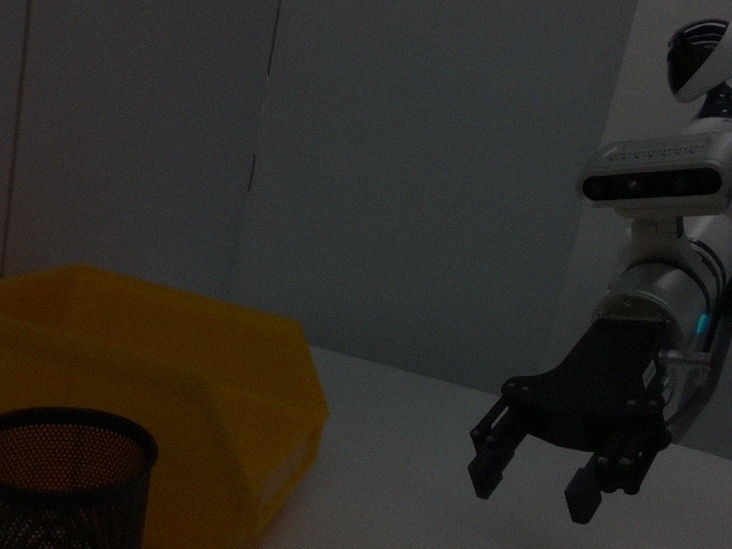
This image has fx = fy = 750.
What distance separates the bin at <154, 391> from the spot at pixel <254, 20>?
51.5 cm
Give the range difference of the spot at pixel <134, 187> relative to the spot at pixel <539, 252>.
-23.9 cm
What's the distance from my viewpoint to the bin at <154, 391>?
41.2 cm
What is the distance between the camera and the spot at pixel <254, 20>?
80.2 cm
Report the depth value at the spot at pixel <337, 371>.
80.6 cm
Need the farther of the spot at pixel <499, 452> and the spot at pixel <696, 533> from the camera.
The spot at pixel <696, 533>
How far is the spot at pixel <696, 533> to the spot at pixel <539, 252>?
37.8 cm
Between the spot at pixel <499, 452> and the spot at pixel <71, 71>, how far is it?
39.4 cm
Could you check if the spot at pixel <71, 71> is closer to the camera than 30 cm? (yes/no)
No
